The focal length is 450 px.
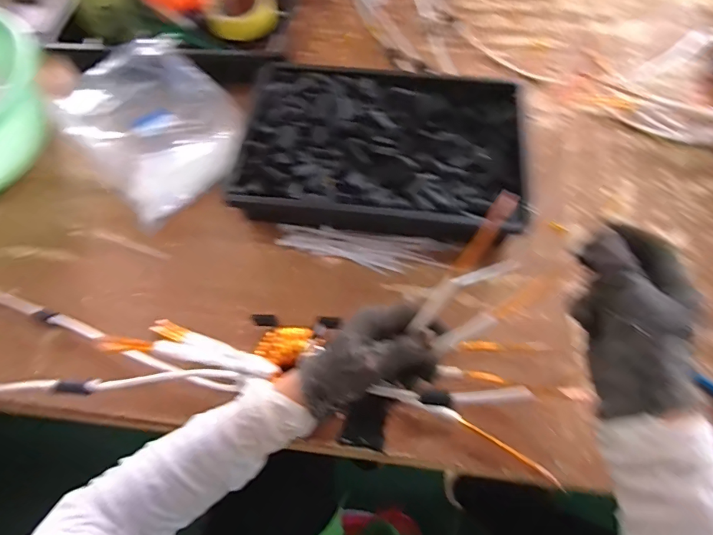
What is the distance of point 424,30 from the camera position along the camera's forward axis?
752mm

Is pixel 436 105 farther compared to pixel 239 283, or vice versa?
pixel 436 105

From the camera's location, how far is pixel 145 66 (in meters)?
0.628

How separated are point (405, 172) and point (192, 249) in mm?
290

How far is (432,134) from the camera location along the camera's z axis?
23.80 inches

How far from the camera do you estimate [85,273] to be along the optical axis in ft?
1.808

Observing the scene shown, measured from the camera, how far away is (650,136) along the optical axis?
63.5 centimetres

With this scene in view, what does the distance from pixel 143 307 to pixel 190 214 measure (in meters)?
0.135

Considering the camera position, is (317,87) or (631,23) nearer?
(317,87)

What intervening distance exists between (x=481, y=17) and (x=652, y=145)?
13.98 inches

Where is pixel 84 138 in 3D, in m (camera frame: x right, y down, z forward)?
(-0.363, -0.172, 0.595)

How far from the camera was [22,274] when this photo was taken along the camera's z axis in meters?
0.561

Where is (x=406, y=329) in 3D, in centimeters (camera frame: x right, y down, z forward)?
(4.2, 5.2, 37.5)

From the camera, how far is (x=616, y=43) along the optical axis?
0.729m

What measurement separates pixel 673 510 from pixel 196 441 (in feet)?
1.123

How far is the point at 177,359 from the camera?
45.0 cm

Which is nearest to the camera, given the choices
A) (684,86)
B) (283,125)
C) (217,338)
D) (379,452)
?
(379,452)

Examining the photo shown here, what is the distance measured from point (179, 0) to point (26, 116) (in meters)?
0.345

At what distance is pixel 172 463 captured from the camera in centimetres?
37.0

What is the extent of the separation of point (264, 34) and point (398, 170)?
13.64 inches

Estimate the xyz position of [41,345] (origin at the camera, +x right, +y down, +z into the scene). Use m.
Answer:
(-0.361, 0.090, 0.511)

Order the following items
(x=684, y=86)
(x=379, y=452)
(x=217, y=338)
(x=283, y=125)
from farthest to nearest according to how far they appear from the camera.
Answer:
(x=684, y=86), (x=283, y=125), (x=217, y=338), (x=379, y=452)
